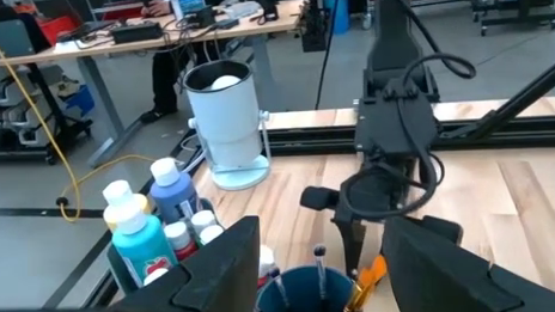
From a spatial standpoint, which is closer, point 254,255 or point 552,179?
point 254,255

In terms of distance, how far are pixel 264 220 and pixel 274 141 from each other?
21.3 centimetres

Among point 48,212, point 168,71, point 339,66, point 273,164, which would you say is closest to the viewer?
point 273,164

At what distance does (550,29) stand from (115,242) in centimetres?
411.0

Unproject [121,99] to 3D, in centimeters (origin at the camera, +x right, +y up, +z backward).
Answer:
(-143.7, 51.5, -362.1)

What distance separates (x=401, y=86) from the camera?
38.6cm

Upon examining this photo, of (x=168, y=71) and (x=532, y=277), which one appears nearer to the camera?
(x=532, y=277)

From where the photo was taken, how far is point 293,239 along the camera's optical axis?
54.7cm

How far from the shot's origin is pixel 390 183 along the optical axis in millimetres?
392

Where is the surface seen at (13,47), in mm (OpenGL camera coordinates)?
(-1519, 626, -2279)

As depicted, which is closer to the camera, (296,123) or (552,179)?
(552,179)

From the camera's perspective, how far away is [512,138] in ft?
2.057

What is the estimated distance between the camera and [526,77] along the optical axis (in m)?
2.673

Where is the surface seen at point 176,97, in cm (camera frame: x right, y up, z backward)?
(-80.4, 46.5, -312.8)

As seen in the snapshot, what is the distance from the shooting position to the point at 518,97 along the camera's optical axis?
1.944 feet

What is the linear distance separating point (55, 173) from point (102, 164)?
0.324 metres

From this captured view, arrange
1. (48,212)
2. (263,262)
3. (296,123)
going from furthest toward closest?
(48,212), (296,123), (263,262)

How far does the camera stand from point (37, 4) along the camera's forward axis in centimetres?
245.1

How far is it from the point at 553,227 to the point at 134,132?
9.711 ft

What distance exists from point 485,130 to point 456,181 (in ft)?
0.375

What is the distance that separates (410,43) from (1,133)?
3.227 meters

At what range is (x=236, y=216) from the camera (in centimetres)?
61.2

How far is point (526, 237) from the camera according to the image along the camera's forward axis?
0.472 meters
